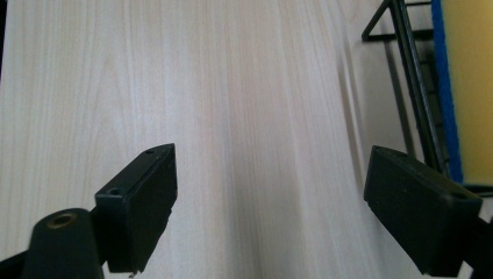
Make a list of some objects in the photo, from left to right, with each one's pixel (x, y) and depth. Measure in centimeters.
black wire rack: [421, 76], 12.5 cm
yellow and blue sponge: [463, 28], 11.8 cm

